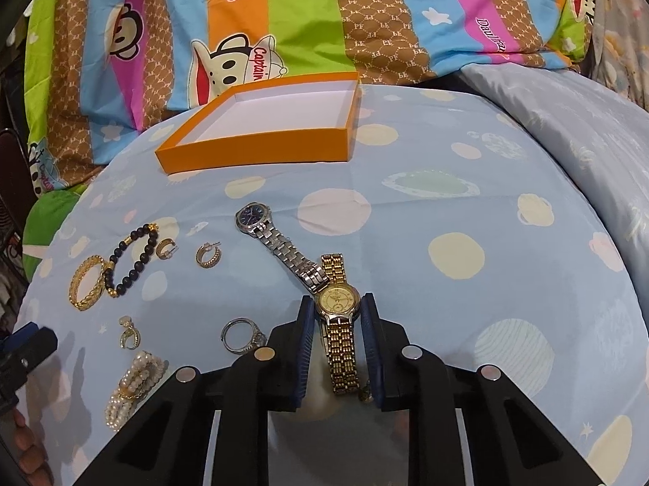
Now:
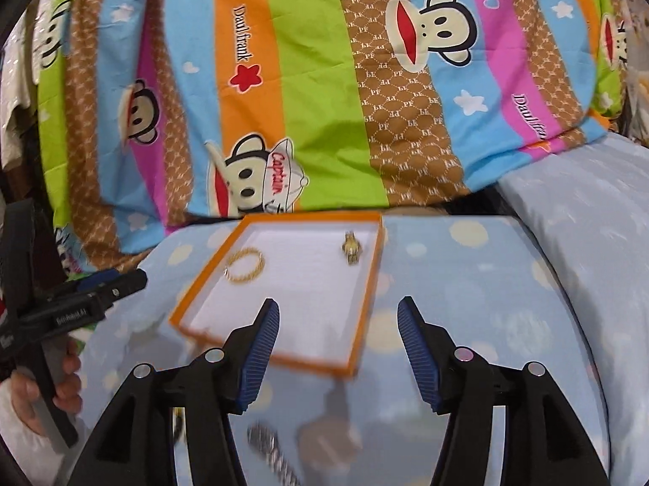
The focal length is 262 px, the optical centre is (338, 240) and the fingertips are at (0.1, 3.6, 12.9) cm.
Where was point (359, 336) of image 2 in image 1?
[349, 135]
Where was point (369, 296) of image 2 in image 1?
[352, 118]
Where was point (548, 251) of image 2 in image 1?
[509, 105]
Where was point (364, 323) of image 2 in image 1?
[351, 130]
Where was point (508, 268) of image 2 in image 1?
[475, 112]
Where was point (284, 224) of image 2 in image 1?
[267, 90]
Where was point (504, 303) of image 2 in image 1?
[476, 127]
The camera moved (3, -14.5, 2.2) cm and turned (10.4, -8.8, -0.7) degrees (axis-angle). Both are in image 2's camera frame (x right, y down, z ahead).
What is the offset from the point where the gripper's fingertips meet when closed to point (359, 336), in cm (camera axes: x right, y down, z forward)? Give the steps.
In image 1: (349, 135)
Lens distortion: too large to triangulate
Depth by eye ≈ 21.2 cm
Right of the camera ≈ 1.8 cm
Down from the camera ≈ 8.3 cm
From the fingertips = (right, down, depth) - fingertips = (1.8, 8.3, 21.2) - (0.1, 3.6, 12.9) = (1.7, 4.7, 8.3) cm
Would closing now pinch that exact spot? no
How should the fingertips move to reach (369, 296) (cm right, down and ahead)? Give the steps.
In image 1: (352, 118)
Lens distortion: too large to triangulate
Depth by eye ≈ 25.4 cm
Right of the camera = (x - centre x) * depth / focal length = (369 - 338) * 25.4 / 262 = 3.0 cm
Down from the camera = (y - centre y) * depth / focal length = (296 - 240) * 25.4 / 262 = 5.4 cm
From the fingertips = (right, down, depth) - fingertips = (3.0, 5.4, 25.4) - (0.1, 3.6, 12.9) = (2.9, 1.8, 12.5) cm
Would closing now pinch that exact spot? no
